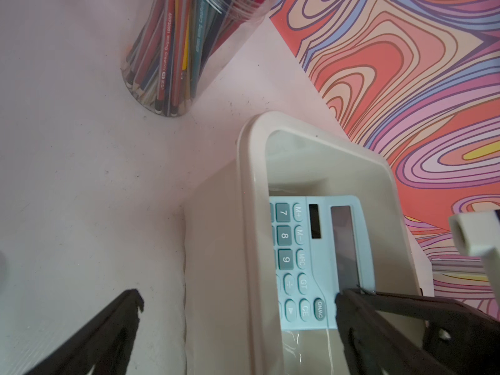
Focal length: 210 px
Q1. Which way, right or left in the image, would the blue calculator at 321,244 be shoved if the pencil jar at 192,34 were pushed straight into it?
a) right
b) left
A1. a) right

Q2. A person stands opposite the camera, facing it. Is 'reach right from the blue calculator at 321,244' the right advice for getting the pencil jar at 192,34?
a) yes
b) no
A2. a) yes

